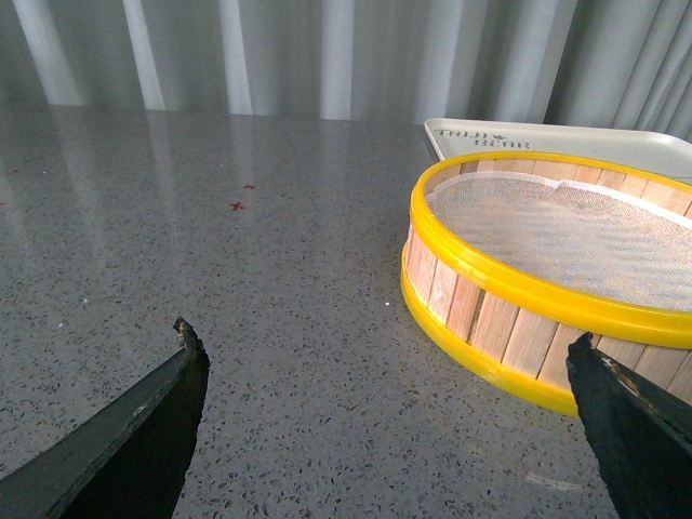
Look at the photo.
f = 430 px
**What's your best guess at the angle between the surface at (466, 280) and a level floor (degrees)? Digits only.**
89

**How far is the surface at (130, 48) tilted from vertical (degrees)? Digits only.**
1

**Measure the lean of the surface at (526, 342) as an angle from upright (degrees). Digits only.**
0

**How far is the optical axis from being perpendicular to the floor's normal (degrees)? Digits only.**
32

